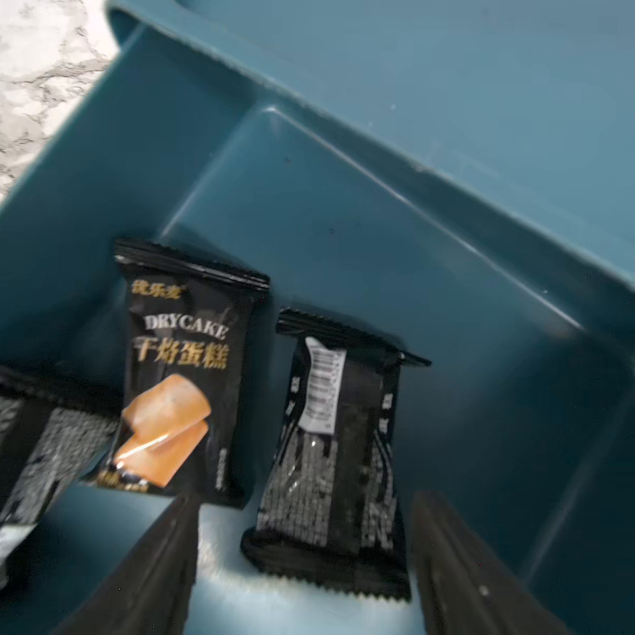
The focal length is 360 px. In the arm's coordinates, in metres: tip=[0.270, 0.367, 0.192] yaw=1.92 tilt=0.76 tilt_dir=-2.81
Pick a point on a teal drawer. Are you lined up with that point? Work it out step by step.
Teal drawer: pixel (337, 230)
Spot straight below the gripper: (298, 506)
Gap right in the image: about 0.015 m
Gap up in the image: about 0.093 m
Image right, in the arm's axes = (cos(yaw), sin(yaw)) = (cos(1.92), sin(1.92)) = (-0.342, 0.940)
Image up, in the arm's axes = (-sin(yaw), cos(yaw)) = (-0.940, -0.342)
Move = gap right * image right + gap up * image up = 0.015 * (-0.342, 0.940) + 0.093 * (-0.940, -0.342) = (-0.093, -0.018) m
Target = tip + move = (0.270, 0.367) + (-0.093, -0.018) = (0.177, 0.349) m
Length of the move = sqrt((-0.093)^2 + (-0.018)^2) = 0.095 m
Lined up (within 0.02 m)? 0.095 >= 0.02, so no
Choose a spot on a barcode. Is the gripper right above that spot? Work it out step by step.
Barcode: pixel (324, 388)
Spot straight below the gripper: (298, 506)
Gap right in the image: about 0.008 m
Gap up in the image: about 0.033 m
Image right, in the arm's axes = (cos(yaw), sin(yaw)) = (cos(1.92), sin(1.92)) = (-0.342, 0.940)
Image up, in the arm's axes = (-sin(yaw), cos(yaw)) = (-0.940, -0.342)
Move = gap right * image right + gap up * image up = 0.008 * (-0.342, 0.940) + 0.033 * (-0.940, -0.342) = (-0.034, -0.004) m
Target = tip + move = (0.270, 0.367) + (-0.034, -0.004) = (0.236, 0.363) m
Length of the move = sqrt((-0.034)^2 + (-0.004)^2) = 0.034 m
Lined up (within 0.02 m)? 0.034 >= 0.02, so no
